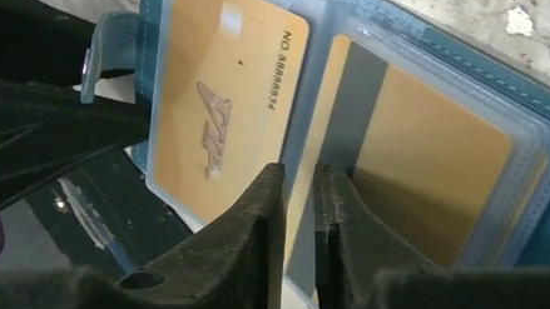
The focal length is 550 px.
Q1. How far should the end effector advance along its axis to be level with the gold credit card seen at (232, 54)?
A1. I'd say 0.037m.

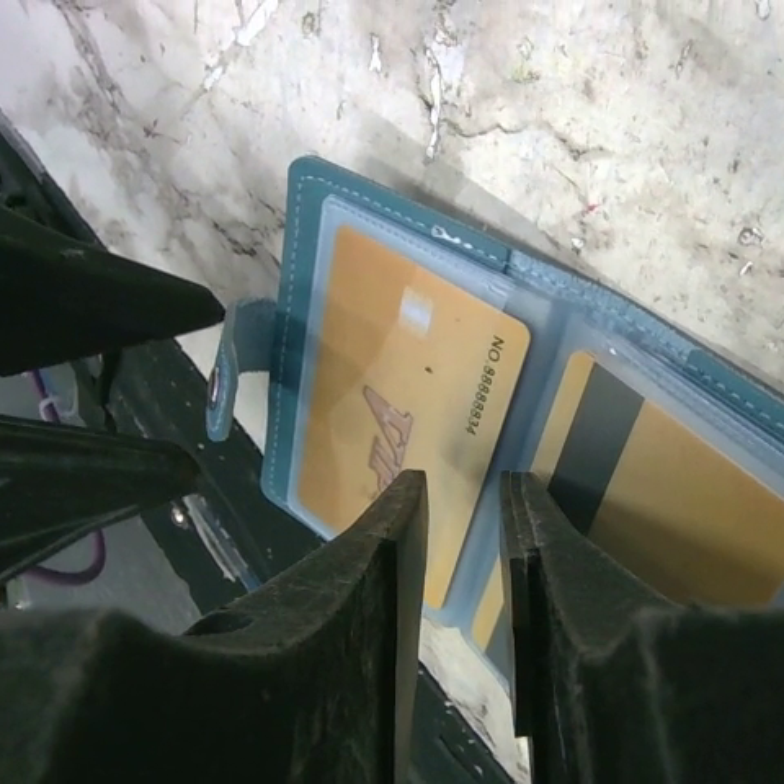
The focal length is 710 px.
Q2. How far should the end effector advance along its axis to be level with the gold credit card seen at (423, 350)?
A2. I'd say 0.026m.

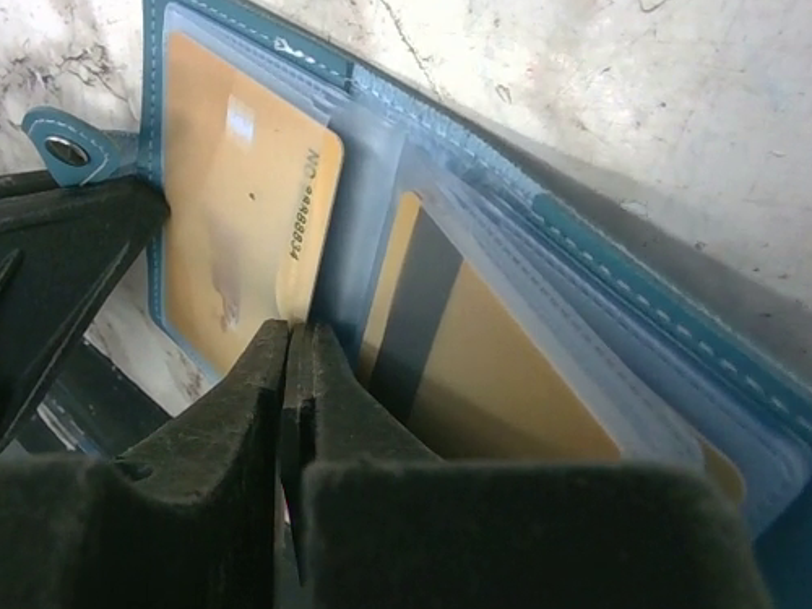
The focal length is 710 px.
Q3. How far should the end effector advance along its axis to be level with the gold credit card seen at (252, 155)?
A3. I'd say 0.026m.

